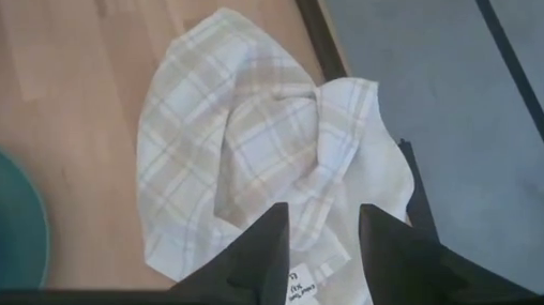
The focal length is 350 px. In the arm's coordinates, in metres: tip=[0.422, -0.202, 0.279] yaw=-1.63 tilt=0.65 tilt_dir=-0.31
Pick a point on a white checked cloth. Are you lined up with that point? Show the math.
White checked cloth: pixel (256, 138)
Where the gripper would land if it went straight down: (245, 254)
Offset right in the picture ≈ 0.003 m
Offset up in the picture ≈ 0.116 m
Picture right, in the arm's axes = (cos(yaw), sin(yaw)) = (cos(-1.63), sin(-1.63)) = (-0.059, -0.998)
Picture up, in the arm's axes = (-sin(yaw), cos(yaw)) = (0.998, -0.059)
Move = offset right × picture right + offset up × picture up = 0.003 × (-0.059, -0.998) + 0.116 × (0.998, -0.059) = (0.116, -0.010) m
Target = tip + move = (0.422, -0.202) + (0.116, -0.010) = (0.538, -0.212) m
Length of the move = √(0.116² + (-0.010)²) = 0.116 m
Lined up (within 0.02 m)? 0.116 ≥ 0.02, so no
